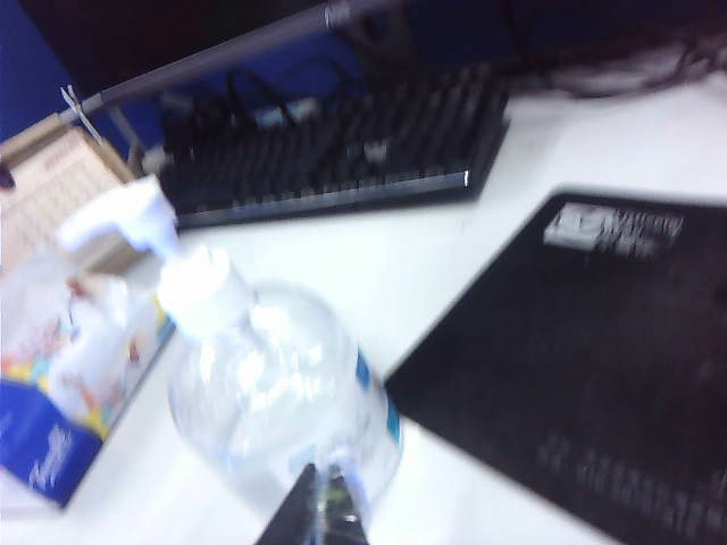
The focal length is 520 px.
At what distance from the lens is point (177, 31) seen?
1.597ft

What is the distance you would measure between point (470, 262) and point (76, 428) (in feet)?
0.892

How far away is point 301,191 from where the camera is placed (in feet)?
1.523

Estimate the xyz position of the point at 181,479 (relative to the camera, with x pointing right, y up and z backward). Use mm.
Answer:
(-106, -118, -292)

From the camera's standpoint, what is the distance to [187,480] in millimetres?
290

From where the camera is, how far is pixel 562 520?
0.203m

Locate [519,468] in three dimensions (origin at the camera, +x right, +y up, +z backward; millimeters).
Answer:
(65, -86, -225)

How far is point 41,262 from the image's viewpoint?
38.7 cm

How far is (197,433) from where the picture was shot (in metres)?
0.201

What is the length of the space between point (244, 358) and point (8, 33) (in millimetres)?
771

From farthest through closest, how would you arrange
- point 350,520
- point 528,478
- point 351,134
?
point 351,134 > point 528,478 > point 350,520

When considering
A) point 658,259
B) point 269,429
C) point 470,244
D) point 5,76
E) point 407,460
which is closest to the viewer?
point 269,429

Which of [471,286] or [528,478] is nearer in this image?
[528,478]

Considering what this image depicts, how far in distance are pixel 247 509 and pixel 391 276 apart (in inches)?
6.87

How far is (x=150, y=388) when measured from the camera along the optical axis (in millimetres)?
370

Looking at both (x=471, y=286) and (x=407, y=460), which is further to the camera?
(x=471, y=286)

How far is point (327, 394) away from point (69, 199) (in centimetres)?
43.9

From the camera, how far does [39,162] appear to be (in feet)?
1.662

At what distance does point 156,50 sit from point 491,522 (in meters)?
0.503

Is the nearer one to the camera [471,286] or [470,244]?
[471,286]

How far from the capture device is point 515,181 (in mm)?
402

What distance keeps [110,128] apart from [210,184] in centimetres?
40.0

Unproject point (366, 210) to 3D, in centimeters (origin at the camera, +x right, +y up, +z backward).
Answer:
(-0.3, 5.3, -45.4)
